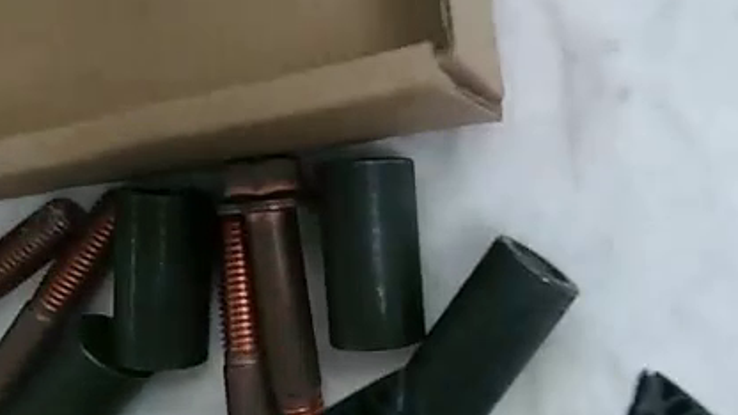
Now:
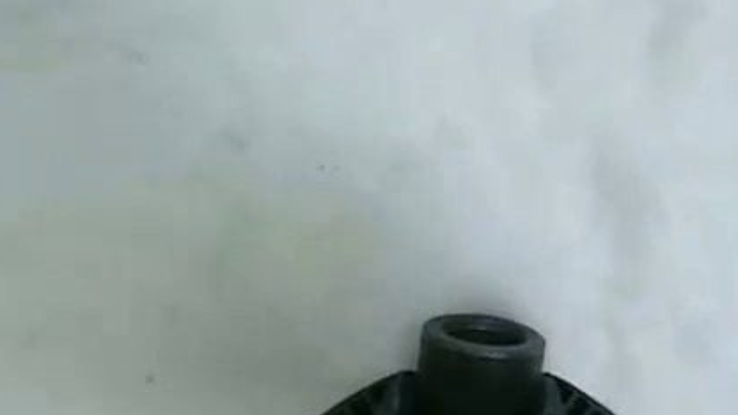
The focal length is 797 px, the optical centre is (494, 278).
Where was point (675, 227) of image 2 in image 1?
out of view
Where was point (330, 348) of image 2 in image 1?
out of view
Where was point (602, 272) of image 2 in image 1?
out of view
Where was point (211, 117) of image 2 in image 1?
out of view
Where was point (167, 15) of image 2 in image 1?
out of view
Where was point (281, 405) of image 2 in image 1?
out of view
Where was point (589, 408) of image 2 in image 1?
on the gripper
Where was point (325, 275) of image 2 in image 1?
out of view
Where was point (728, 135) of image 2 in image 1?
out of view
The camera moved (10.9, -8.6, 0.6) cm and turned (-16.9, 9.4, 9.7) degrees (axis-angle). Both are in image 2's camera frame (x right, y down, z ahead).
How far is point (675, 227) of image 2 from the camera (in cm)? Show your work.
In image 1: out of view, so can't triangulate
Depth ≈ 11.2 cm
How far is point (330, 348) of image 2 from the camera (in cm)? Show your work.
In image 1: out of view, so can't triangulate
Depth ≈ 12.3 cm
